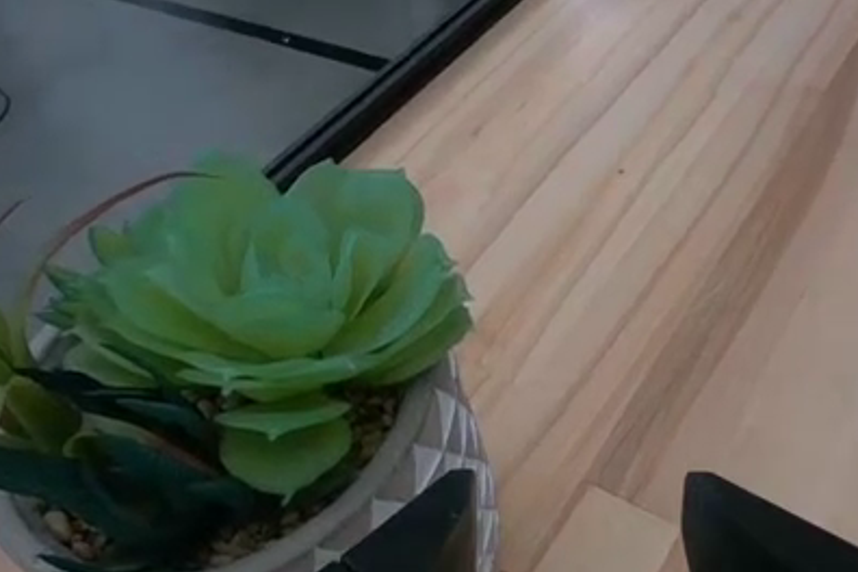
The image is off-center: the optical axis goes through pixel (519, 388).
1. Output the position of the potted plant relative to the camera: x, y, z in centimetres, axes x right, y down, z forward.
(-6.0, 0.6, 14.8)
